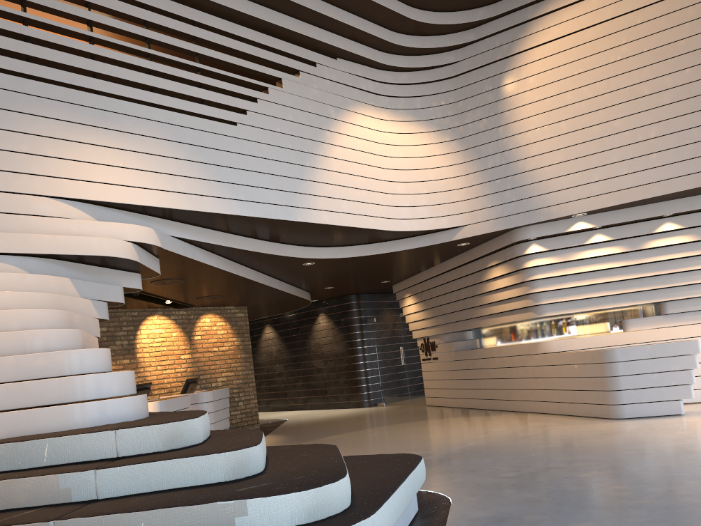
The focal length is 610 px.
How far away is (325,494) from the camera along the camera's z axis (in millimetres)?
2931

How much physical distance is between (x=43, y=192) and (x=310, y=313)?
10.3 m

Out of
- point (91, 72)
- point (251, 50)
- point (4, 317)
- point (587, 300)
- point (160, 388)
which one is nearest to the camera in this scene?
point (4, 317)

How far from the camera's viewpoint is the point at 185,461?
3226 millimetres

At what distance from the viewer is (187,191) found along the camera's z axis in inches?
255

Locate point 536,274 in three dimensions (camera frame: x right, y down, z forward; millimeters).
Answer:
(2666, 176, 8880)

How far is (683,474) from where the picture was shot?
4483mm

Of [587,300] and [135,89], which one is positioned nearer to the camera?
[135,89]

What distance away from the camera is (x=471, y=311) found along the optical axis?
35.2 ft

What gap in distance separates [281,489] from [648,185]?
21.7 feet

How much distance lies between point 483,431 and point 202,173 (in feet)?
15.7

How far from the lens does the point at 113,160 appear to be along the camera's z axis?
235 inches

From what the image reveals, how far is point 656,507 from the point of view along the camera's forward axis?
12.2 feet

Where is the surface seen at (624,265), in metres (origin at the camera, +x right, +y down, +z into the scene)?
(3.75, 0.04, 8.50)

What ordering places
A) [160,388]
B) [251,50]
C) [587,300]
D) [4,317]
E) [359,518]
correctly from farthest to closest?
[160,388] → [587,300] → [251,50] → [4,317] → [359,518]

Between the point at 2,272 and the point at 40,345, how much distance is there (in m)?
1.13

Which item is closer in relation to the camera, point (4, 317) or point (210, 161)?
point (4, 317)

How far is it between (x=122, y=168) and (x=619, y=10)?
6342mm

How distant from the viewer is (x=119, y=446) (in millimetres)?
3426

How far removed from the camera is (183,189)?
645 cm

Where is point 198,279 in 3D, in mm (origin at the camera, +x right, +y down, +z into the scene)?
(-2138, 228, 8634)

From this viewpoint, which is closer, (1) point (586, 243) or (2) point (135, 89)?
(2) point (135, 89)

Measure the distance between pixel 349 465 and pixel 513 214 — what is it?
5249 millimetres
